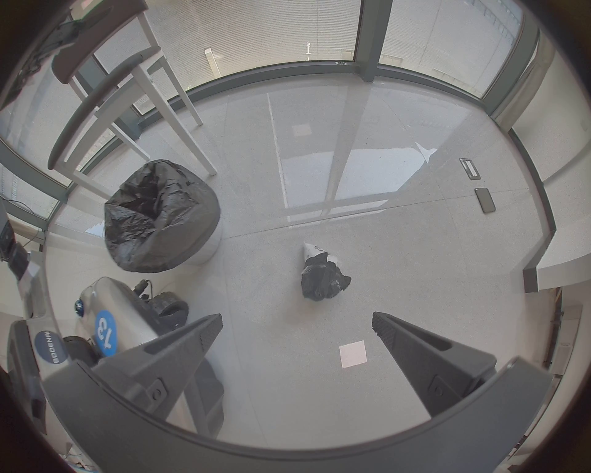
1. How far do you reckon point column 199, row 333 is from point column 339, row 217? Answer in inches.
17.5 in
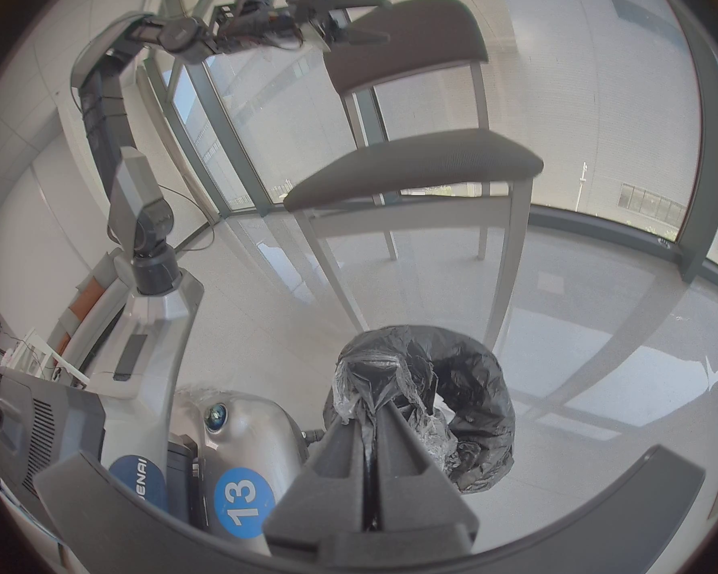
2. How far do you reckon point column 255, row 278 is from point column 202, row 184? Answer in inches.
101.2 in
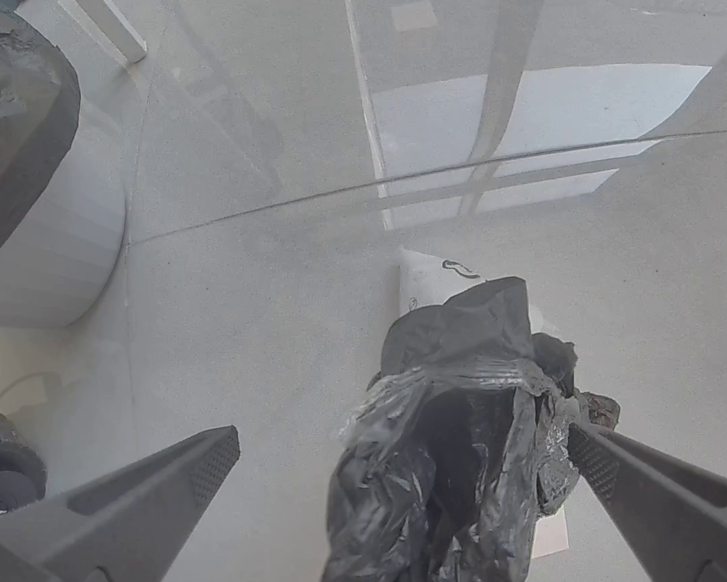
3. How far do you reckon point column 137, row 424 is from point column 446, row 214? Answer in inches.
11.8 in
